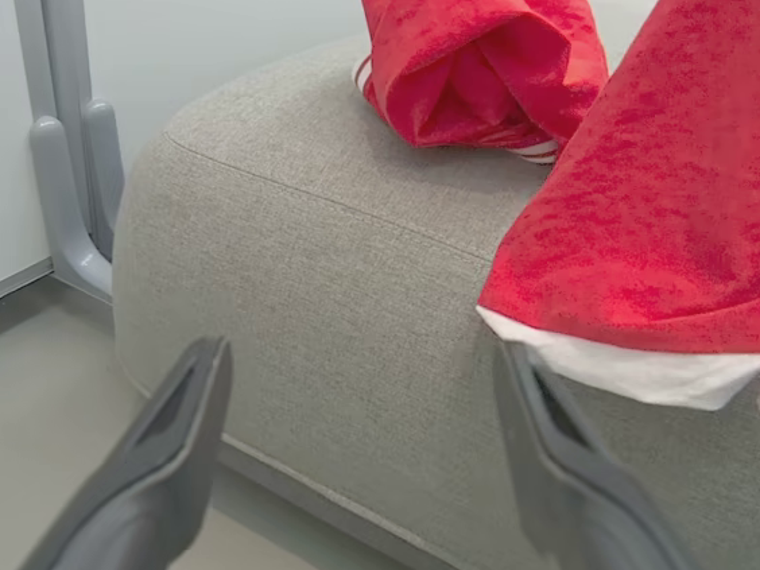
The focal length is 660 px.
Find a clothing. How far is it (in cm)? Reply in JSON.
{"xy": [483, 70], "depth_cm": 35.9}
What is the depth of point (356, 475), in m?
0.434
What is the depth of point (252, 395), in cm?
44.8
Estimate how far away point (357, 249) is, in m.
0.383
